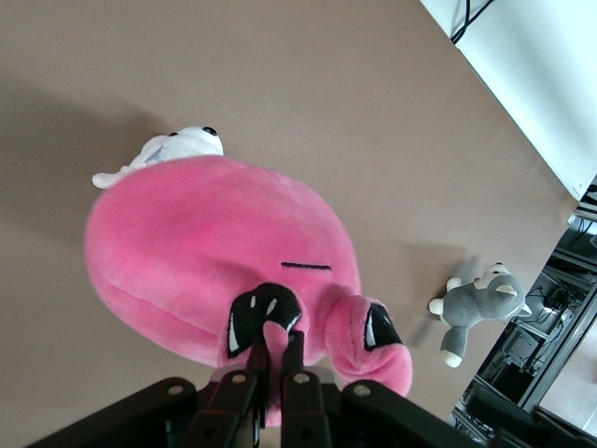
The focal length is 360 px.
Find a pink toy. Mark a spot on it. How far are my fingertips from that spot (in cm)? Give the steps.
Where the fingertips would meet: at (278, 364), depth: about 16.4 cm
Pink toy: at (215, 251), depth: about 19.5 cm
Forward = object depth - fingertip depth = 19.5 - 16.4 = 3.1 cm
Right of the fingertips: about -3.6 cm
Down from the fingertips: about -5.0 cm
Total distance = sqrt(forward^2 + right^2 + down^2) = sqrt(3.1^2 + (-3.6)^2 + (-5.0)^2) = 6.9 cm
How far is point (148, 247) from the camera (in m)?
0.195
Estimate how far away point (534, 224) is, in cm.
102.1
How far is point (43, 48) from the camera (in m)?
0.403
